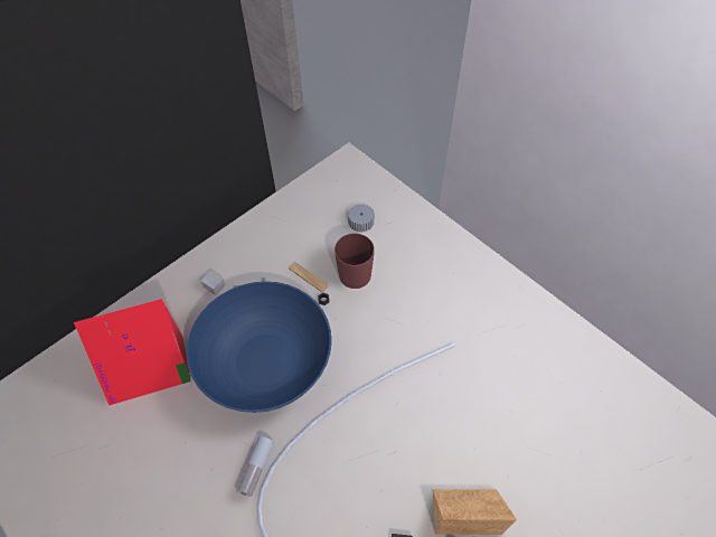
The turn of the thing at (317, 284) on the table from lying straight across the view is 39°.
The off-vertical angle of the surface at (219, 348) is 51°.
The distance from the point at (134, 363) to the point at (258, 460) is 213 millimeters.
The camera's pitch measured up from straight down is 34°.
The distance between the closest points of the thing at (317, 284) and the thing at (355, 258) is 20 millimeters.
